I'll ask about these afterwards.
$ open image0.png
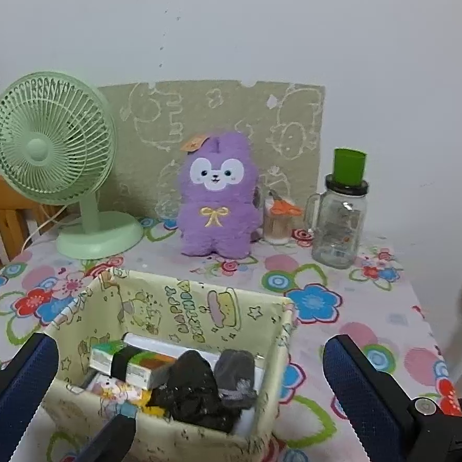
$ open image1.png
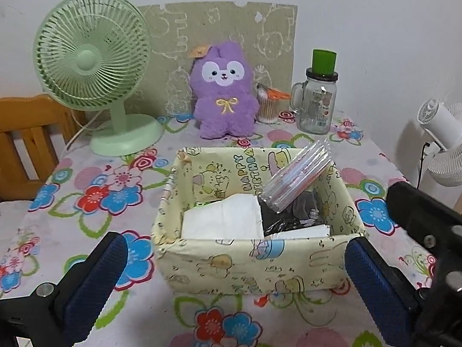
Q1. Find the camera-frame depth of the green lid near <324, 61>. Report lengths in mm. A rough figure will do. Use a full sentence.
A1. The image puts the green lid near <324, 61> at a depth of 495mm.

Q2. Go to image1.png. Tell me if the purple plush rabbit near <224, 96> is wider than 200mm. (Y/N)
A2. N.

